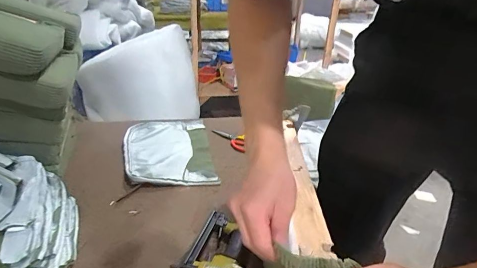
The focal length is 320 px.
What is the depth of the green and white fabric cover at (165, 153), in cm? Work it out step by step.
Opposite edges: (122, 152), (211, 152)
Actual size ≈ 27.2 cm
Size in the image = 211 - 122 = 89 px
Depth = focal length * actual size / size in the image = 320 * 27.2 / 89 = 97.8 cm
